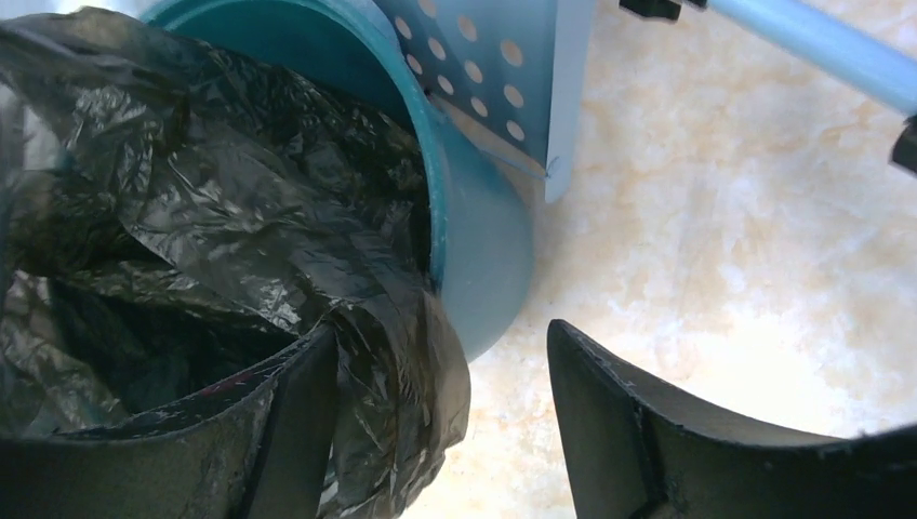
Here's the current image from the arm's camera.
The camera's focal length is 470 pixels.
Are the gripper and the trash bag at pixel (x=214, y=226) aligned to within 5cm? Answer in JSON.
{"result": false}
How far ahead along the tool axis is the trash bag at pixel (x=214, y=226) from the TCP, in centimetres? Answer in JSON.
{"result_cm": 3.3}
